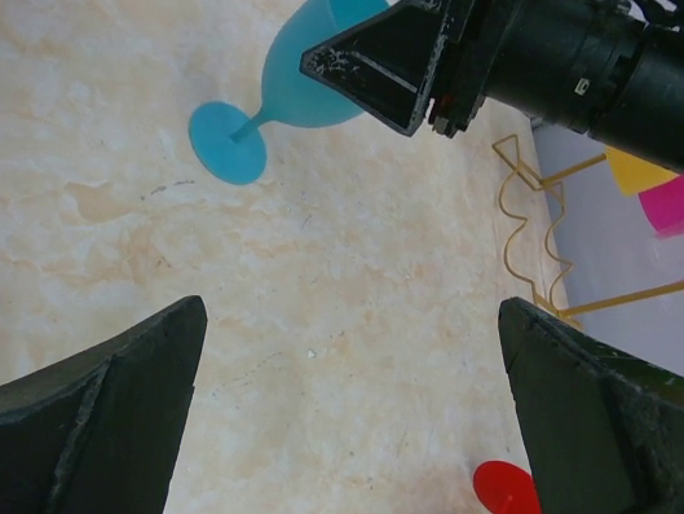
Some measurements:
Quick one: depth of the point at x=5, y=148? Roughly is fine.
Looks like 0.30 metres.
Roughly how far is the point at x=667, y=337 from the point at x=493, y=111 in the actual scene? Roughly is fine.
Around 0.47 metres.
Which lies at the greater depth: the point at x=216, y=354 or the point at x=667, y=337?
The point at x=667, y=337 is more distant.
Work out how far the point at x=185, y=39 is from the camera's viewpoint. Roughly is fine.
Somewhere near 0.42 metres.
Can you tell me which is farther away, the point at x=653, y=325 or the point at x=136, y=291?
The point at x=653, y=325 is the farther one.
